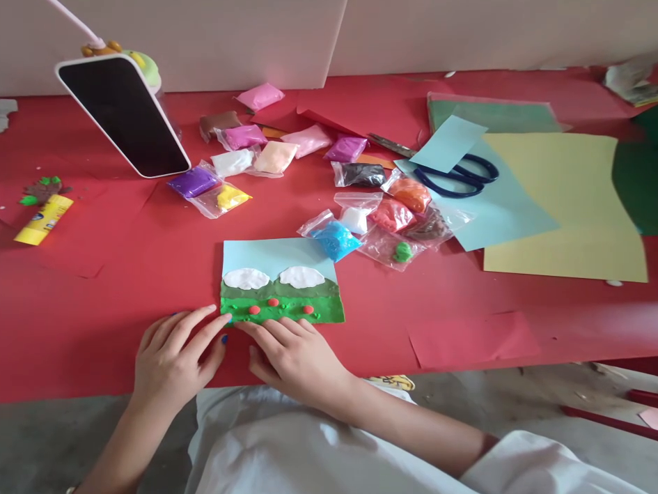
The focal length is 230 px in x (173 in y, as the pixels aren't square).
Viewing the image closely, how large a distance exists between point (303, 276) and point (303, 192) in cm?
16.5

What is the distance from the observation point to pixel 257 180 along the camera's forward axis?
13.11 inches

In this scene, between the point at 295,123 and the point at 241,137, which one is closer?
the point at 241,137

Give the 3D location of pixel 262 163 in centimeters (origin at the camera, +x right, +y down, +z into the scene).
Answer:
(-10.0, -17.1, 33.5)

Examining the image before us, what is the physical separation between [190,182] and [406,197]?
308 mm

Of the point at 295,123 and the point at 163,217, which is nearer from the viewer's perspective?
the point at 163,217

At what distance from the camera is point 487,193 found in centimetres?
39.3

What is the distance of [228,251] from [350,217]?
0.173 metres

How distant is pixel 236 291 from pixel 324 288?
0.114 m

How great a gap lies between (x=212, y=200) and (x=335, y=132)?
0.812 ft

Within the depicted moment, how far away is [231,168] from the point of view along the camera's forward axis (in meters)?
0.317

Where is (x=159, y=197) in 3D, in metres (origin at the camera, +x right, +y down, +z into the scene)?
(-0.251, -0.101, 0.290)

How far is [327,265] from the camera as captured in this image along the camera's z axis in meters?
0.309

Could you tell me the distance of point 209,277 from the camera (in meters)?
0.269

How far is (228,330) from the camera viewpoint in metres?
0.239

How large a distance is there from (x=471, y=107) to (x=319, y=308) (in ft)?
1.635

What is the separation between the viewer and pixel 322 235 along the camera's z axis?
11.74 inches

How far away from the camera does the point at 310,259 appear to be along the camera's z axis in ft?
1.008

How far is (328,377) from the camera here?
0.743ft

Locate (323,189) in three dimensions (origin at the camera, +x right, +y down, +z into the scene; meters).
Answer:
(-0.009, -0.115, 0.353)

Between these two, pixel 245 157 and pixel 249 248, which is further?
pixel 245 157
